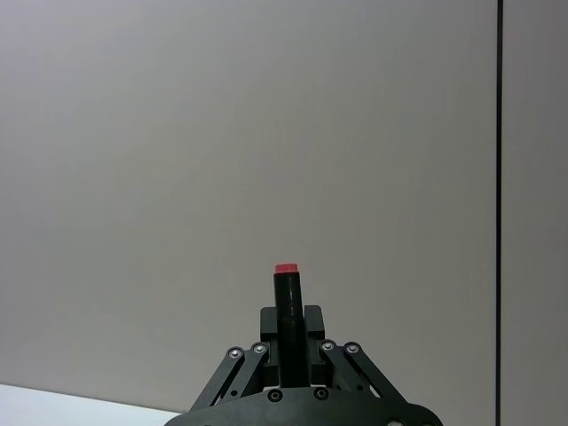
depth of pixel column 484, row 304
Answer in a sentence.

Pixel column 484, row 304 has a depth from the camera of 325 mm.

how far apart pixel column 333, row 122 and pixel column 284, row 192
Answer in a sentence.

The direct distance between pixel column 333, row 122 and pixel column 284, row 192 works out to 85 mm.

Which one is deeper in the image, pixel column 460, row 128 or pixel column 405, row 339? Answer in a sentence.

Between pixel column 405, row 339 and pixel column 460, row 128, the greater distance from the camera belongs to pixel column 405, row 339.

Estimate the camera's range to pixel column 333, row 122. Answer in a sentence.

The estimated depth of pixel column 333, row 122 from the camera is 336 mm.

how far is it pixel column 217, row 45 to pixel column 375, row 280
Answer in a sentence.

The segment joining pixel column 217, row 45 and pixel column 375, row 280 has a length of 289 mm.

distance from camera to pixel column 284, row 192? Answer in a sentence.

From the viewpoint of this photo, pixel column 284, row 192 is 366 mm away.

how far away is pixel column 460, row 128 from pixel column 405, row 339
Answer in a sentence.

The distance from pixel column 405, row 339 to pixel column 460, row 128 is 213 mm.

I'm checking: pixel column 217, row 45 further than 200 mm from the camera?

yep

